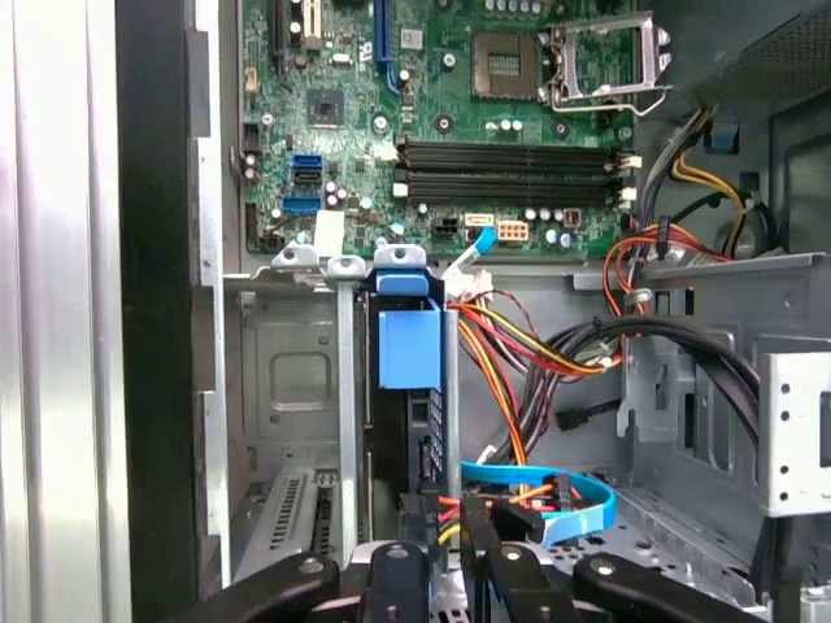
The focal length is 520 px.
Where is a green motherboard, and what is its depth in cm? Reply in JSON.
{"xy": [396, 123], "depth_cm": 31.0}
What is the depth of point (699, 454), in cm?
34.0
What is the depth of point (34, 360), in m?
0.304
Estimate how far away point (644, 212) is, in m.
0.323
